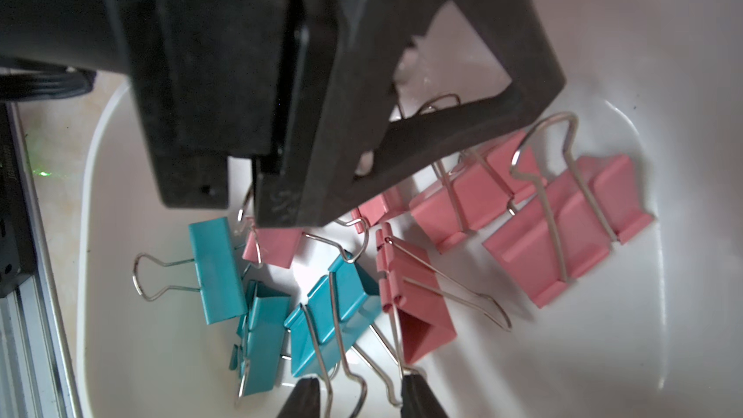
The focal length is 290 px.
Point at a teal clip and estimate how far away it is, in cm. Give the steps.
Position in the image: (256, 356)
Edges: (240, 338), (282, 346)
Size in pixels = √((282 - 240)² + (346 - 338)²) = 43 px
Real size ≈ 2.2 cm
Distance = focal length · real size / size in pixels = 290 · 2.2 / 43 = 14.8 cm
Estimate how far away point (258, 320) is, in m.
0.147
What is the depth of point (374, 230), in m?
0.150
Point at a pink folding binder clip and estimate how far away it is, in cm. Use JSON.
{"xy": [459, 205], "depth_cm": 12.3}
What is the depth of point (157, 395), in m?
0.137
